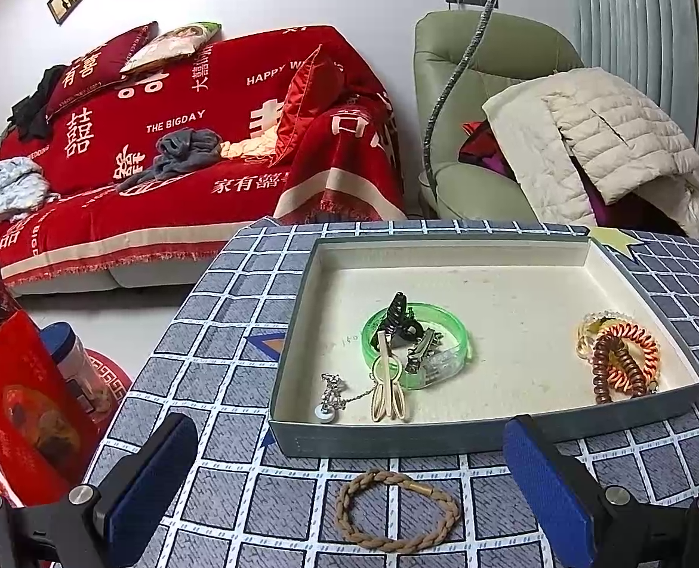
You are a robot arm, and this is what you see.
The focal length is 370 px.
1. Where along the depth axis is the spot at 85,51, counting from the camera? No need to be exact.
55 in.
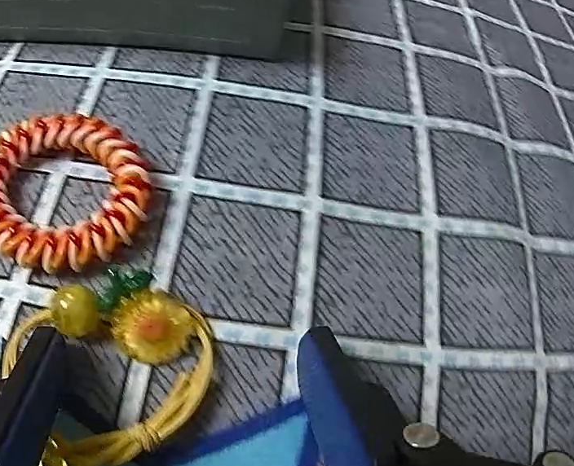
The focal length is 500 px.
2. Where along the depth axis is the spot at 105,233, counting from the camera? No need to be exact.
5 in.
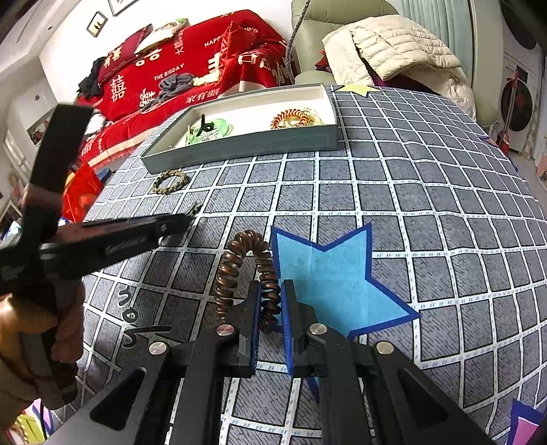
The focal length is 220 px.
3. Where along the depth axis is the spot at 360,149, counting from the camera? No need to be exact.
10 in.
